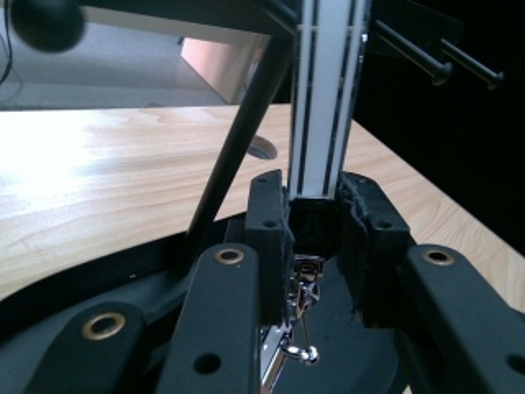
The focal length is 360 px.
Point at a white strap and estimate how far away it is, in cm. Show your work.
Pixel: (327, 99)
Opposite edges: (293, 97), (353, 102)
Apparent size = sqrt((353 - 293)^2 + (102 - 97)^2) = 60 px
True size ≈ 1.5 cm
Depth = focal length * true size / apparent size = 360 * 1.5 / 60 = 9.0 cm
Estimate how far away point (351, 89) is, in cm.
8.9
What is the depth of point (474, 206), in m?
1.141
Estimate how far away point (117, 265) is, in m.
0.202
